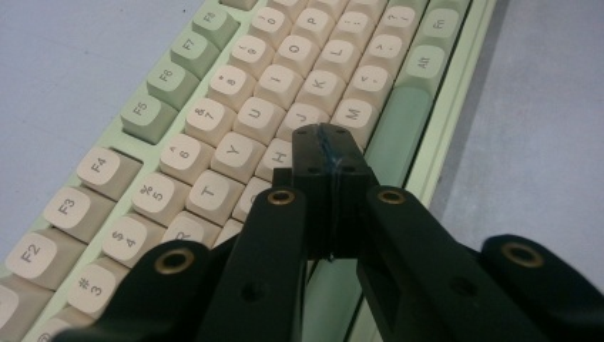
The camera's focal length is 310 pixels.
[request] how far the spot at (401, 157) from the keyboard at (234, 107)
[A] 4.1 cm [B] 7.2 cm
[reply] [B] 7.2 cm
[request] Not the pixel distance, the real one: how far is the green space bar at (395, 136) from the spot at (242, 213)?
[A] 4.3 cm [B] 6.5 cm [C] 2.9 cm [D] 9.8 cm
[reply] [B] 6.5 cm
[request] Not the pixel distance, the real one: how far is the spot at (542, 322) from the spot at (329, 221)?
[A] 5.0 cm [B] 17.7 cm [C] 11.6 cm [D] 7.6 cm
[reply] [A] 5.0 cm
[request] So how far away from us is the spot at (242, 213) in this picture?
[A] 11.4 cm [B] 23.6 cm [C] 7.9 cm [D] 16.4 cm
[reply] [A] 11.4 cm
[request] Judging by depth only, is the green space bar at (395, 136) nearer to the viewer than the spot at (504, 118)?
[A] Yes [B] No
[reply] [A] Yes
